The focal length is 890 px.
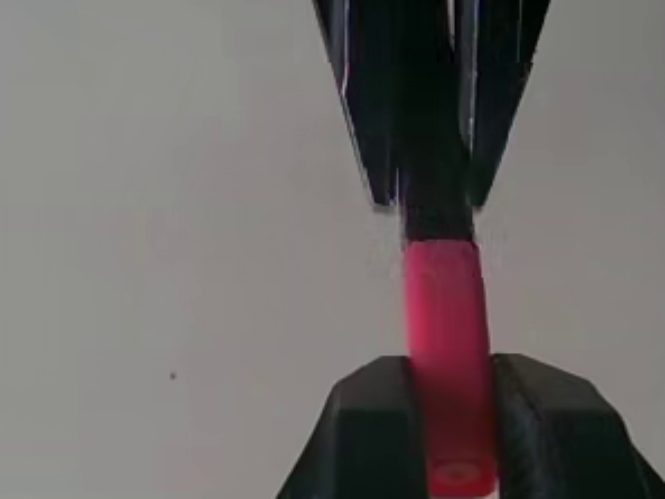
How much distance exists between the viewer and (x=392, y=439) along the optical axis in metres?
0.075

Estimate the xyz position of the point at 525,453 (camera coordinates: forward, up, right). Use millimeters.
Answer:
(77, -18, 17)

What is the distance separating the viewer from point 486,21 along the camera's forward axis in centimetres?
11.1

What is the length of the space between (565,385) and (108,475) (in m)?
0.163

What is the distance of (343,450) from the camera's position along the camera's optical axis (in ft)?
0.242

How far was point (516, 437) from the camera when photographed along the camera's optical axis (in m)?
0.082

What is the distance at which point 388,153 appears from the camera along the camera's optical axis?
0.377ft

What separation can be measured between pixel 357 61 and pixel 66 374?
0.522 ft

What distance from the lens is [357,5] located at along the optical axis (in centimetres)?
11.6

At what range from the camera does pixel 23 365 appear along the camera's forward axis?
0.249 metres

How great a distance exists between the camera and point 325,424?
0.079 metres

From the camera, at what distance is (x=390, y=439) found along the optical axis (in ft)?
0.245

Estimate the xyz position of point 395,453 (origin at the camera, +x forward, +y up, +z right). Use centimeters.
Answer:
(7.3, -1.7, 0.5)

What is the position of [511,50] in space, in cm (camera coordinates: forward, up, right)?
(11.2, 2.5, 2.2)
